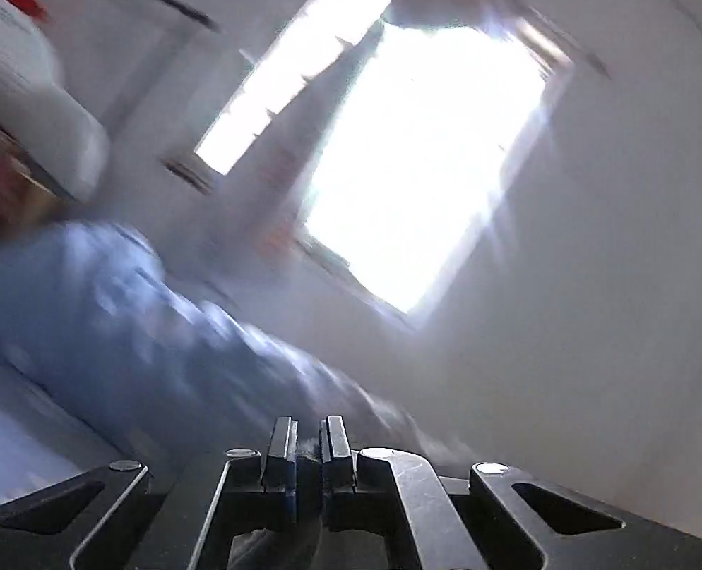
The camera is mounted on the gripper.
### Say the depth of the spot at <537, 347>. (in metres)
Measured from the camera, the spot at <537, 347> is 1.572 metres away.

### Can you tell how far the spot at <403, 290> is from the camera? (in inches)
From the lens, the spot at <403, 290> is about 63.2 inches away.

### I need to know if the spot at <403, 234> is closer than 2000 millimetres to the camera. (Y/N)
Y

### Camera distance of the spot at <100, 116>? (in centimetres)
From the viewpoint of this photo, the spot at <100, 116> is 139.4 centimetres away.

